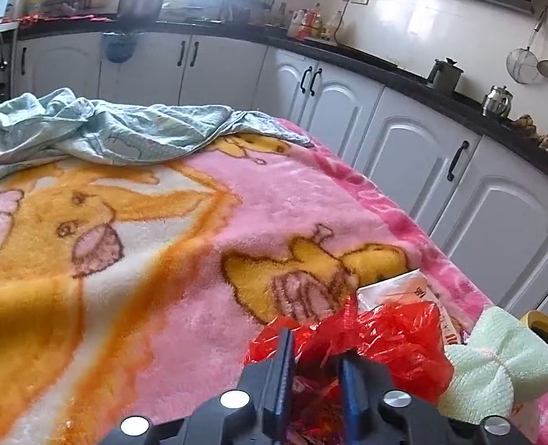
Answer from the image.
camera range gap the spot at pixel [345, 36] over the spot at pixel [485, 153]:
111 centimetres
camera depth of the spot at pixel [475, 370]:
15 centimetres
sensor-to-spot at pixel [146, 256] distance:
25 centimetres
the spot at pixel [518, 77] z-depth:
99 centimetres
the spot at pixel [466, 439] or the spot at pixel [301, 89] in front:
the spot at pixel [466, 439]
